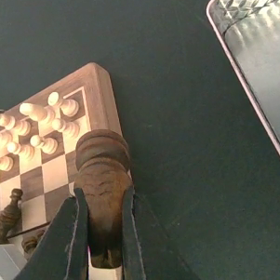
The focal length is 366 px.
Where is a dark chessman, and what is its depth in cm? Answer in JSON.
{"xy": [101, 158], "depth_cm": 10.1}
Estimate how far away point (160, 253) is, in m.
0.062
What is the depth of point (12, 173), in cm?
38.4
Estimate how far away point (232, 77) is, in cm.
30.7
